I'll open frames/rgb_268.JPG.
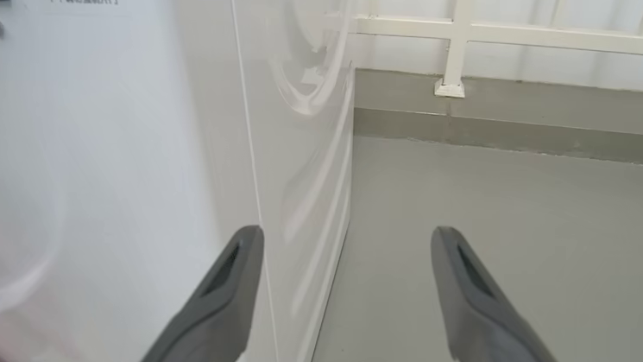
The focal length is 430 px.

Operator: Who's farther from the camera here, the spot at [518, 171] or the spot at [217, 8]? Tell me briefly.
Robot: The spot at [518, 171] is farther.
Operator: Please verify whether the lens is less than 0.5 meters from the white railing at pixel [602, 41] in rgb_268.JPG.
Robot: Nope
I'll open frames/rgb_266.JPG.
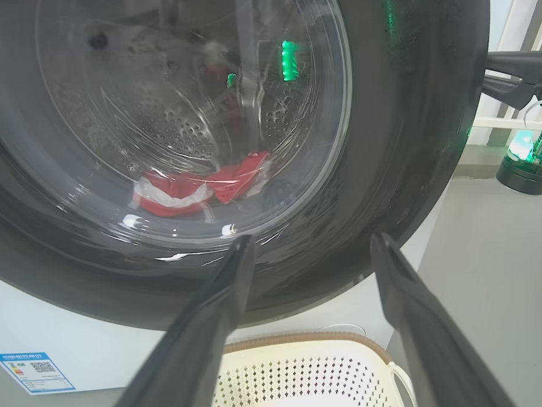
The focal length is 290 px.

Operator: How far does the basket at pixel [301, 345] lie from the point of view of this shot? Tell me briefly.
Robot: 0.43 meters or so.
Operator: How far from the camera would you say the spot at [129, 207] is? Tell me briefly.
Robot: Roughly 0.35 meters from the viewpoint.
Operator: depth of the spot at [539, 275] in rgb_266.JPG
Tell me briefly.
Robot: Its depth is about 0.68 meters.
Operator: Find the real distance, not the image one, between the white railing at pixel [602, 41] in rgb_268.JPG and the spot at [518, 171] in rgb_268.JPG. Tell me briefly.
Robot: Best guess: 0.33 meters.
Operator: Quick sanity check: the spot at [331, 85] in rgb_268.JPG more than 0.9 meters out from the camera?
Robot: Nope
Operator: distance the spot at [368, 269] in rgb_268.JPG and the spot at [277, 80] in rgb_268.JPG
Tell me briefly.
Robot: Just about 0.44 meters.
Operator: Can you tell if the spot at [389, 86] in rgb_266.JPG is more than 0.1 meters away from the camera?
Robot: Yep
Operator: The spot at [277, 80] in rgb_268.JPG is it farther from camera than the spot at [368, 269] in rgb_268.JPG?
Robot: Nope
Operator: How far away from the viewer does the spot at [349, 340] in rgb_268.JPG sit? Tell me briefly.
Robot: It's 0.55 meters away.
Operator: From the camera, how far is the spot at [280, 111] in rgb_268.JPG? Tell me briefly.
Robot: The spot at [280, 111] in rgb_268.JPG sits about 0.28 meters away.
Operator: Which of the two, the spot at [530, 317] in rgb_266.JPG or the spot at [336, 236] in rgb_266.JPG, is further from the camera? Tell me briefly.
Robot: the spot at [530, 317] in rgb_266.JPG
